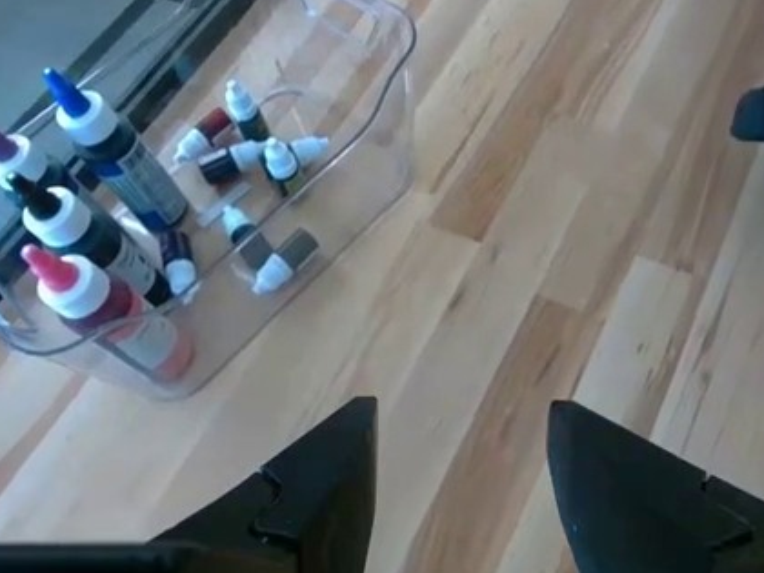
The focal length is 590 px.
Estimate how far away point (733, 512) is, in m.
0.066
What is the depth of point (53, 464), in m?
0.338
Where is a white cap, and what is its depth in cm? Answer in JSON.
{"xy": [60, 230], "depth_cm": 29.0}
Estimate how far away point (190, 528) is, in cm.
6.0
